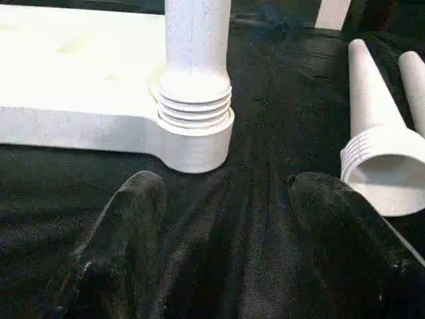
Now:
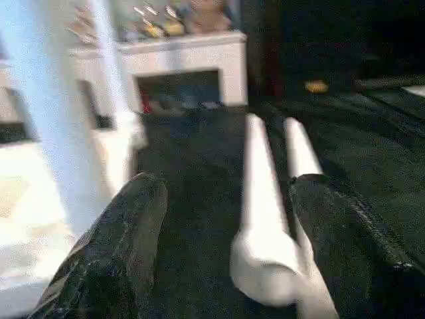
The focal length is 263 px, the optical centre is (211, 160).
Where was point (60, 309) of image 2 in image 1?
on the gripper
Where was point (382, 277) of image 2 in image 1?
on the gripper
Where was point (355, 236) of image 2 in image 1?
on the gripper
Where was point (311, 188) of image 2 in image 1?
on the gripper
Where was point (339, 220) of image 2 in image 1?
on the gripper
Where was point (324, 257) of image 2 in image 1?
on the gripper
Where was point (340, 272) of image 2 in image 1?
on the gripper
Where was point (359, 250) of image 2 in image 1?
on the gripper
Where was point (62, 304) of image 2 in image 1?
on the gripper
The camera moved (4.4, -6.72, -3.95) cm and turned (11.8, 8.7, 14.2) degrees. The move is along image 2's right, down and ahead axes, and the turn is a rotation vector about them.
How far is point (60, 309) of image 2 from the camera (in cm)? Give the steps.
Match in image 1: it moves with the camera, so can't triangulate
Depth ≈ 4.8 cm
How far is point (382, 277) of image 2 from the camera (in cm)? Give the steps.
Match in image 1: it moves with the camera, so can't triangulate
Depth ≈ 6.3 cm
